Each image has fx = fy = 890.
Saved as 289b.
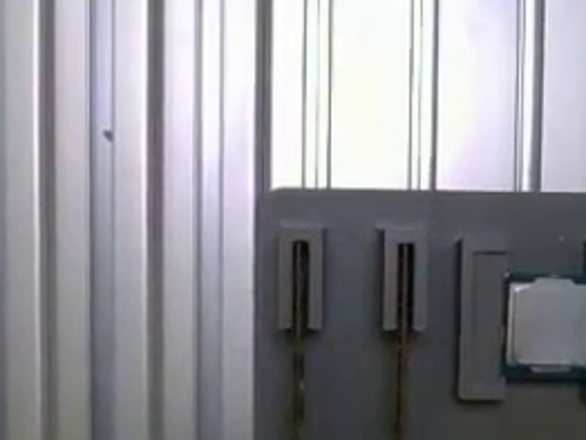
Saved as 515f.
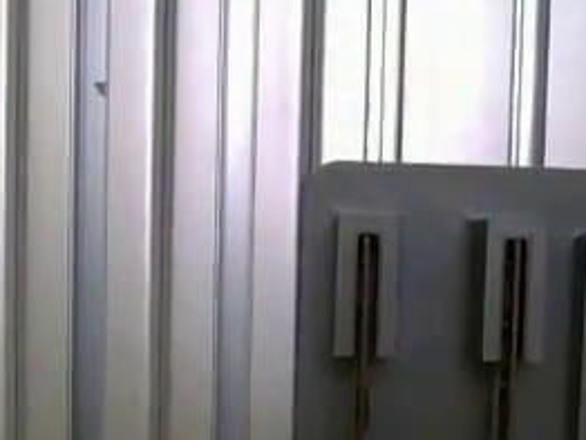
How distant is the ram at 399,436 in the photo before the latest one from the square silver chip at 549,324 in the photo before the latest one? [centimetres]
7 cm.
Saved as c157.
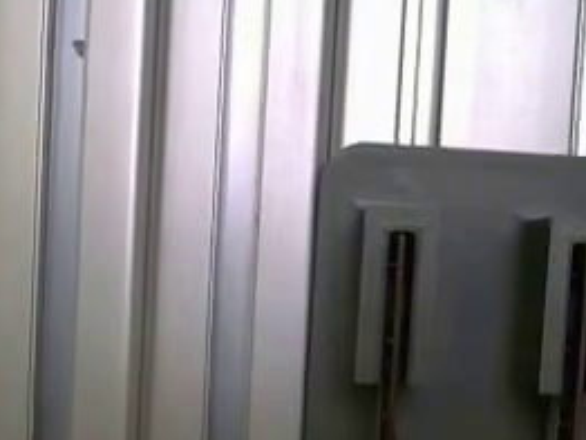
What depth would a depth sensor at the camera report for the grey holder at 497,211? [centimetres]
19 cm.
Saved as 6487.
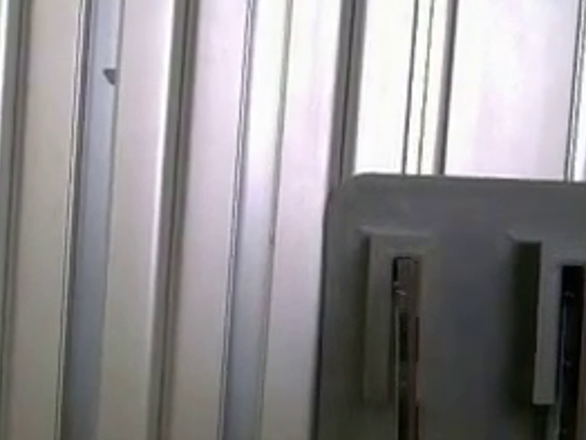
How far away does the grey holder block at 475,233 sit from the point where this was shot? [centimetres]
20 cm.
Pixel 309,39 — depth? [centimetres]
22 cm.
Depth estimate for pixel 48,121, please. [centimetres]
22 cm.
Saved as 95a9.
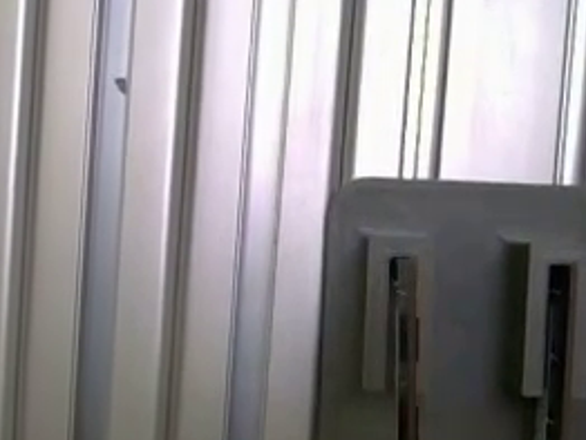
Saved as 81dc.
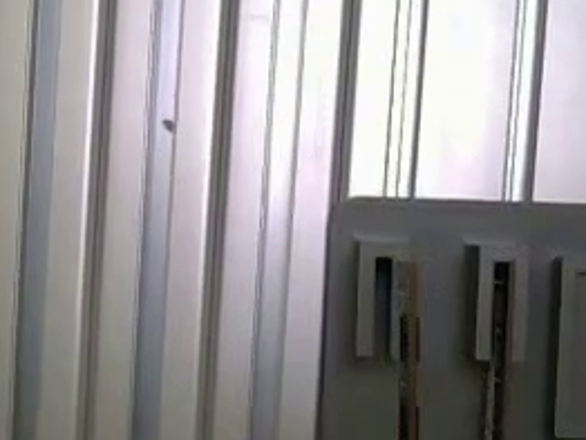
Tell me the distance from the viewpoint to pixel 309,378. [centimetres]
29 cm.
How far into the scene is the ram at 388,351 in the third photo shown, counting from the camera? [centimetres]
18 cm.
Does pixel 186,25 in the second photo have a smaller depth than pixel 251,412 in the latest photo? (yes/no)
Yes.
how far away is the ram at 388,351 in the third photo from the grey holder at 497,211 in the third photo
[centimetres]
4 cm.
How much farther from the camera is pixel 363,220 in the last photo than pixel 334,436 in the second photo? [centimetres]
5 cm.
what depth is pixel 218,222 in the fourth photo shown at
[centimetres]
21 cm.
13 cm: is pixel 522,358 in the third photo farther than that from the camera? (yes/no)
Yes.
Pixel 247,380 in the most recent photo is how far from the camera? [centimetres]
29 cm.
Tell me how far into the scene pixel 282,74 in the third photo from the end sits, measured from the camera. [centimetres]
22 cm.
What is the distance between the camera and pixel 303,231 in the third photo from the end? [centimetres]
21 cm.
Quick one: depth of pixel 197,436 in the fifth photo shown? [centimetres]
22 cm.
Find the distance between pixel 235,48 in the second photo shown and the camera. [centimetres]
24 cm.
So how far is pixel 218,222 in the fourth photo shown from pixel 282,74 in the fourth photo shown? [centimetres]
4 cm.
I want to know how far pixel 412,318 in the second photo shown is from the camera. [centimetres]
23 cm.
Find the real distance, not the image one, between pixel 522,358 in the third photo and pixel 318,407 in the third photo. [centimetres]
5 cm.
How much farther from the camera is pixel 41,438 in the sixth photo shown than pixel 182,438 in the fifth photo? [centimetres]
7 cm.
